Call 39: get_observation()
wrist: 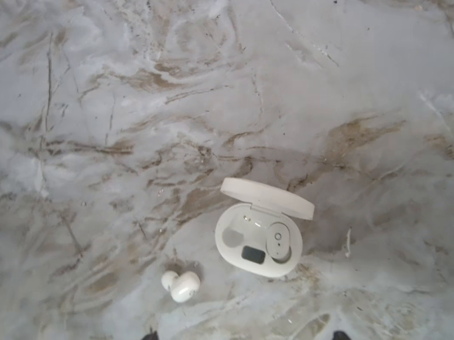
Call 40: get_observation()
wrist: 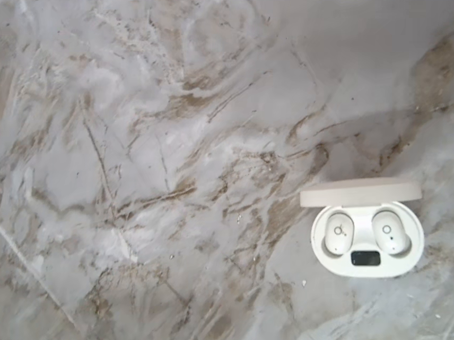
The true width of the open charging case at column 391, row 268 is 6 centimeters.
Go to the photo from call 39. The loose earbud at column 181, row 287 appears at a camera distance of 20 centimeters.
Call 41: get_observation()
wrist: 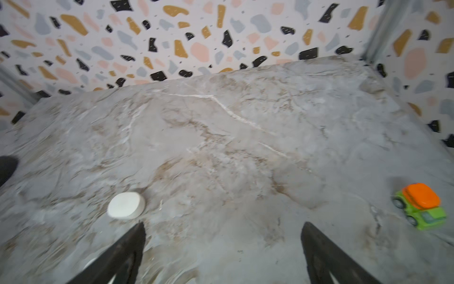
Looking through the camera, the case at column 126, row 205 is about 28 centimeters away.
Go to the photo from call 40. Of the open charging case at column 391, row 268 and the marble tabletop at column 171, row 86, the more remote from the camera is the marble tabletop.
